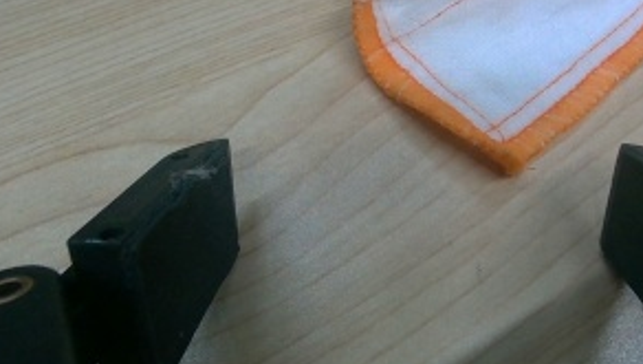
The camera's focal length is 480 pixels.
Please compare the spot at pixel 476,223 and the spot at pixel 313,69 and say which is nearer to the camera. Return JSON.
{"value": "spot at pixel 476,223"}

nearer the camera? the spot at pixel 494,301 or the cloth at 525,31
Return JSON.
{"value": "spot at pixel 494,301"}

please estimate depth for the spot at pixel 547,12
Measure in centimeters. Return JSON.
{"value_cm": 12.1}

Measure how far the spot at pixel 93,12 and the spot at pixel 494,301 are from each other. Measure in centimeters. Return JSON.
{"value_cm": 12.8}

